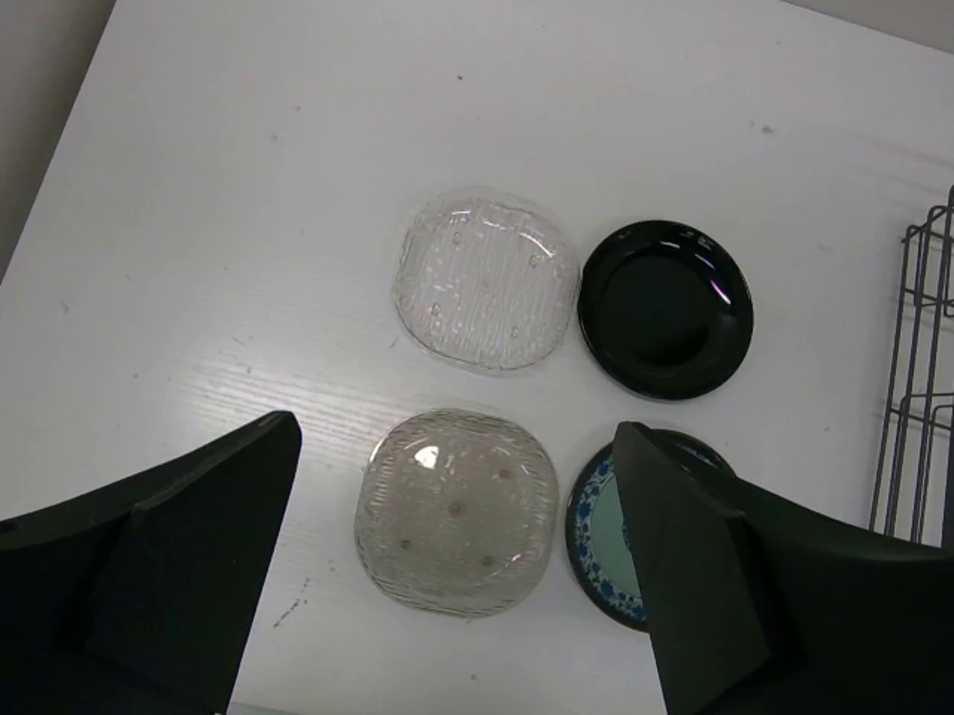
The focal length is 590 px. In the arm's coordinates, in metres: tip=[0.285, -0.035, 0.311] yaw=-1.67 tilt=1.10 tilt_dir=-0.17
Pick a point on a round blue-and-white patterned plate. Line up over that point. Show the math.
Round blue-and-white patterned plate: pixel (598, 539)
Where the gripper would land: (407, 468)
Error right in the picture: about 0.146 m
Error up in the picture: about -0.052 m
Picture right, in the arm's axes = (cos(yaw), sin(yaw)) = (cos(-1.67), sin(-1.67)) = (-0.099, -0.995)
Picture up, in the arm's axes = (-sin(yaw), cos(yaw)) = (0.995, -0.099)
Move = error right * picture right + error up * picture up = 0.146 * (-0.099, -0.995) + (-0.052) * (0.995, -0.099) = (-0.066, -0.140) m
New position = tip + move = (0.285, -0.035) + (-0.066, -0.140) = (0.219, -0.175) m
Distance to move = sqrt((-0.066)^2 + (-0.140)^2) = 0.155 m
Already lined up (within 0.02 m)? 0.155 >= 0.02, so no
